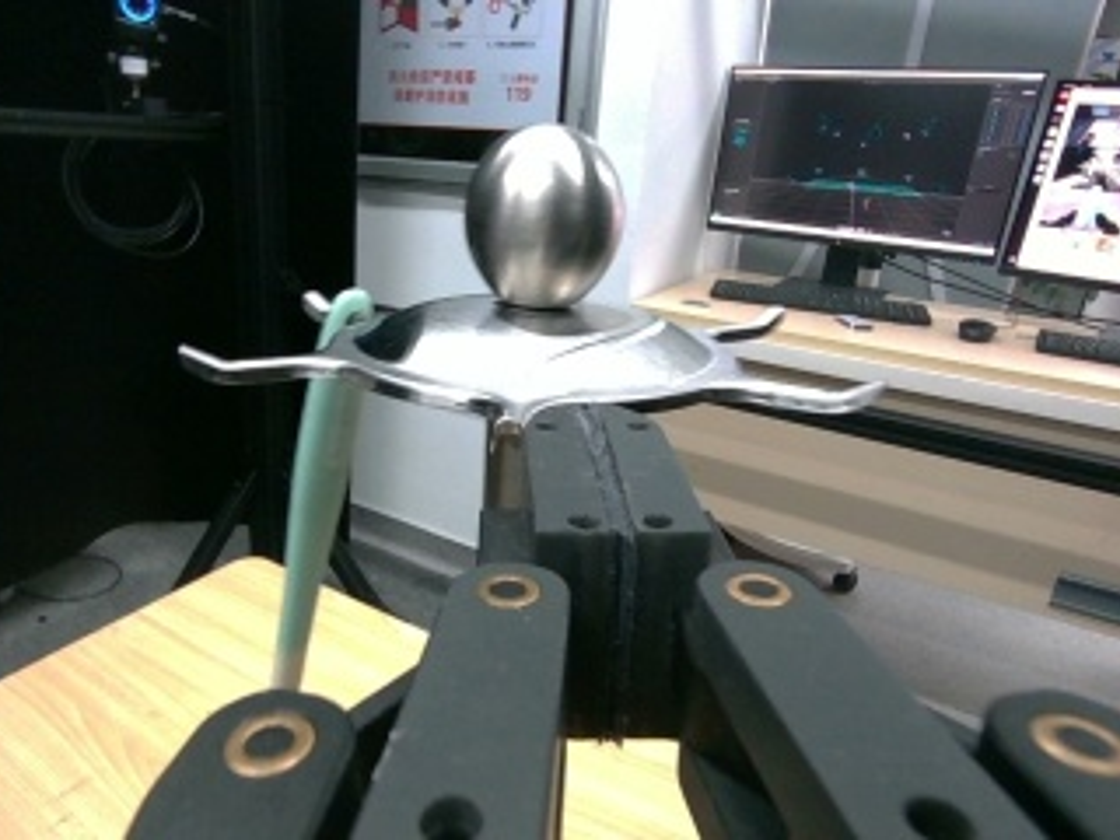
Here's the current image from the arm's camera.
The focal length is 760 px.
1. What's the 3D distance the ball seen at (544, 215) to the disc seen at (533, 358) in inches?
That's roughly 1.1 in.
2. Please tell me the depth of the ball as seen from the camera. Answer in inches.
Roughly 5.7 in.
3. 0.5 in of clearance, enough for the ball? True or false?
false
4. Estimate depth: the disc. Answer in inches.
Around 5.6 in.
